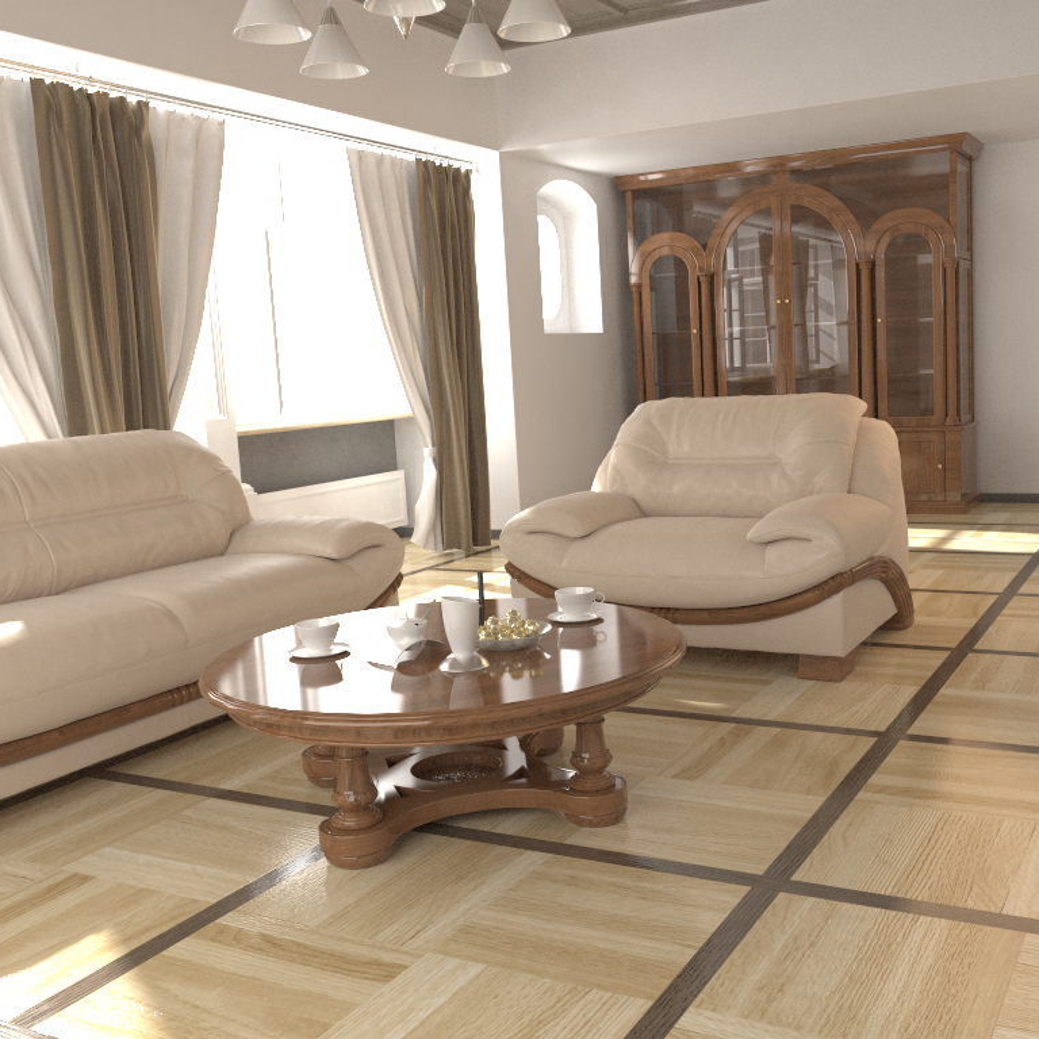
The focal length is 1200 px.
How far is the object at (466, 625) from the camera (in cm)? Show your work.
Edges: (459, 595), (464, 672)
Actual size ≈ 17.4 cm
Size in the image = √((464 − 459)² + (672 − 595)²) = 77 px
Depth = focal length × actual size / size in the image = 1200 × 17.4 / 77 = 271.2 cm
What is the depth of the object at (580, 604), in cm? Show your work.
Edges: (555, 598), (600, 598)
Actual size ≈ 12.1 cm
Size in the image = 600 − 555 = 45 px
Depth = focal length × actual size / size in the image = 1200 × 12.1 / 45 = 322.7 cm
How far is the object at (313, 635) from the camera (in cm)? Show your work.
Edges: (293, 627), (339, 627)
Actual size ≈ 11.1 cm
Size in the image = 339 − 293 = 46 px
Depth = focal length × actual size / size in the image = 1200 × 11.1 / 46 = 289.6 cm
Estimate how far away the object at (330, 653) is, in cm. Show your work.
Edges: (290, 657), (349, 647)
Actual size ≈ 14.8 cm
Size in the image = √((349 − 290)² + (657 − 647)²) = 60 px
Depth = focal length × actual size / size in the image = 1200 × 14.8 / 60 = 296.0 cm
